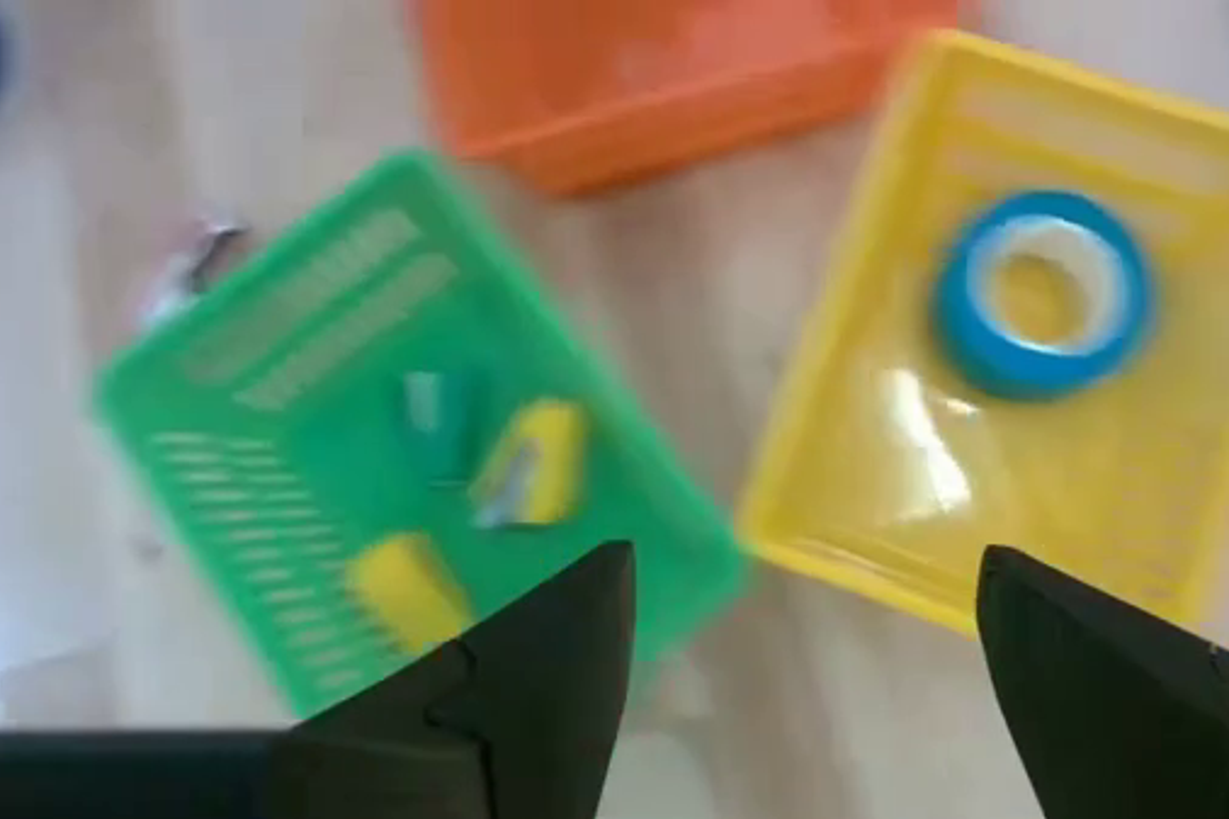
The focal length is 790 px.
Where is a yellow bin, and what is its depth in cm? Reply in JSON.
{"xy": [914, 472], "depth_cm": 25.1}
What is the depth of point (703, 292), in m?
0.27
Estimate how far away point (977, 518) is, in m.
0.25
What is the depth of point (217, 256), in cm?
26.7
